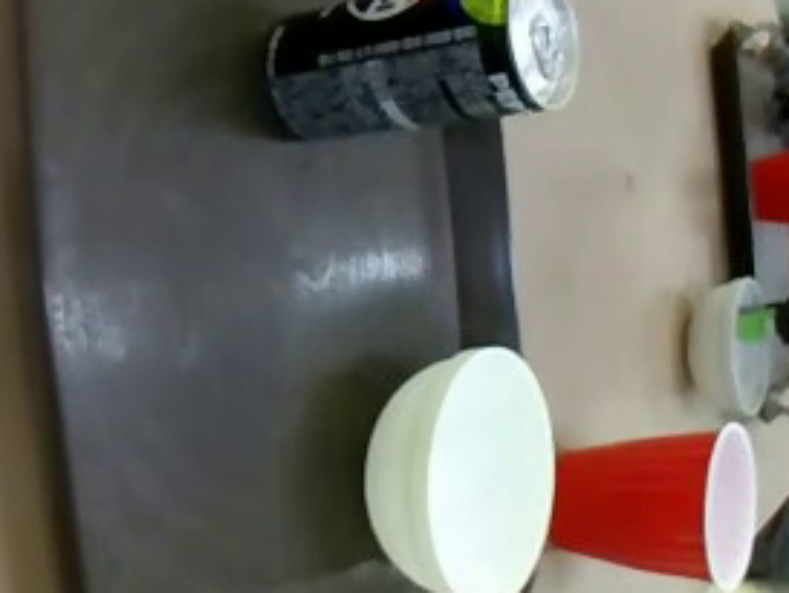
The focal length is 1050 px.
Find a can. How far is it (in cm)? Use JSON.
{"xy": [426, 59], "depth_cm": 36.2}
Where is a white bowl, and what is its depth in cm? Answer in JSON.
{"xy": [466, 475], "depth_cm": 42.6}
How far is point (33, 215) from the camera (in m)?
0.313
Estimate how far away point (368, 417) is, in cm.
46.0
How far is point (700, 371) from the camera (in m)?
0.816
